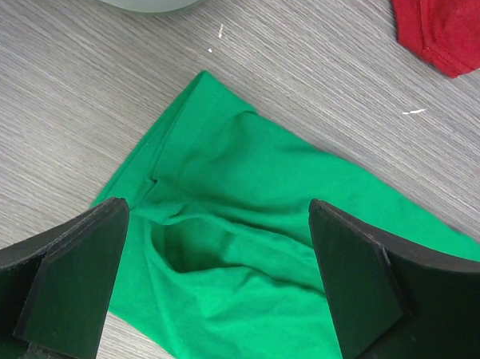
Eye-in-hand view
[request] Is the bright green cloth t-shirt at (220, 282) less than 5 cm from where the fingers end? True or false?
[reply] false
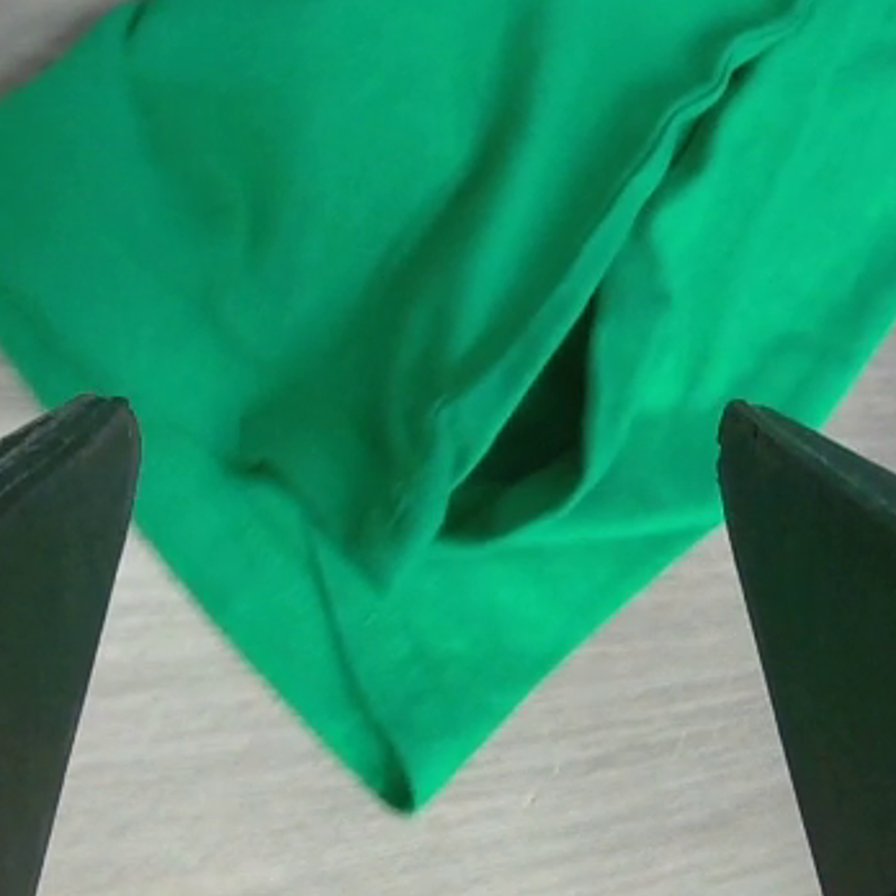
[request] Is the bright green cloth t-shirt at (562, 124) less than 8 cm from where the fingers end? True or false?
[reply] false
